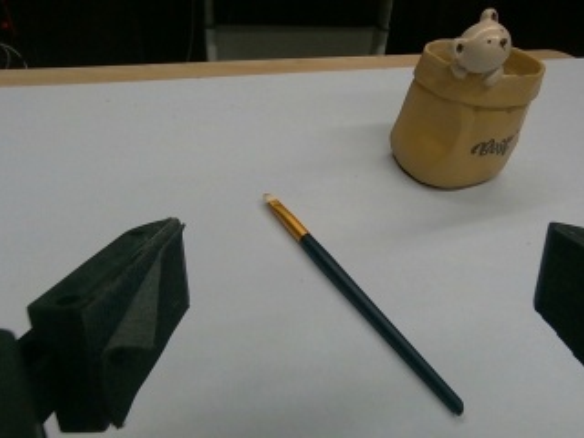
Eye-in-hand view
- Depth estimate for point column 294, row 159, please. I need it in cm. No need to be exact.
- It's 28 cm away.
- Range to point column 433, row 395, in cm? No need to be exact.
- The depth is 15 cm.
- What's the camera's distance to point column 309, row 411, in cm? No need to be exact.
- The camera is 14 cm from point column 309, row 411.
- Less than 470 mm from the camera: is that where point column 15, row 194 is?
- Yep.
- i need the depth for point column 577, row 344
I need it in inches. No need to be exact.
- 3 in or so.
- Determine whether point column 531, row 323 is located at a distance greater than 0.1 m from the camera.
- Yep.
